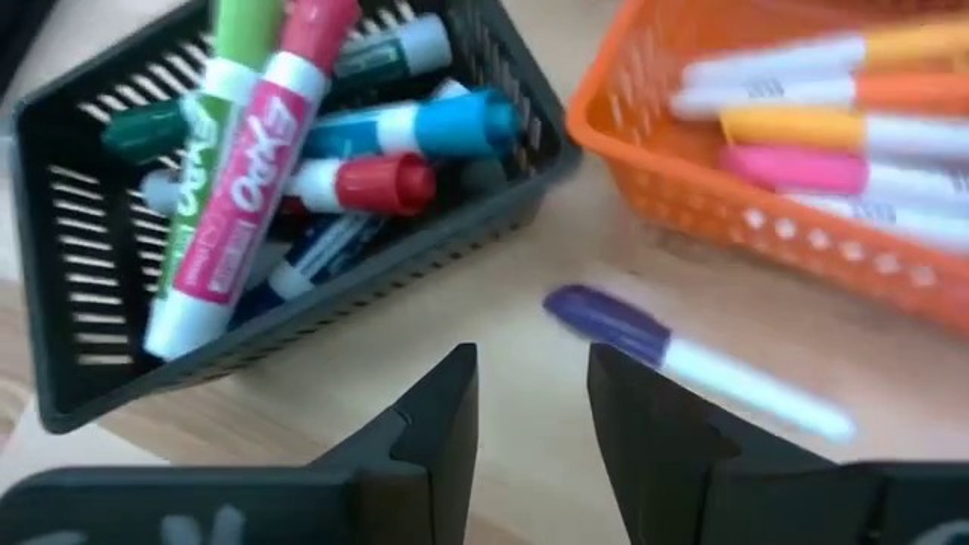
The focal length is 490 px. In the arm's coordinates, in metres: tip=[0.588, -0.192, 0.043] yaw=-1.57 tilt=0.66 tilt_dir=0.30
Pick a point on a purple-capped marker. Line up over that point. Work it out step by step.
Purple-capped marker: at (689, 364)
Going straight down, the gripper lands at: (554, 373)
Offset right in the picture ≈ 0.039 m
Offset up in the picture ≈ 0.002 m
Picture right, in the arm's axes = (cos(yaw), sin(yaw)) = (cos(-1.57), sin(-1.57)) = (0.001, -1.000)
Picture up, in the arm's axes = (-sin(yaw), cos(yaw)) = (1.000, 0.001)
Move = offset right × picture right + offset up × picture up = 0.039 × (0.001, -1.000) + 0.002 × (1.000, 0.001) = (0.002, -0.039) m
Target = tip + move = (0.588, -0.192) + (0.002, -0.039) = (0.590, -0.231) m
Distance to move = √(0.002² + (-0.039)²) = 0.039 m
Lined up before moving (within 0.02 m)? 0.039 ≥ 0.02, so no
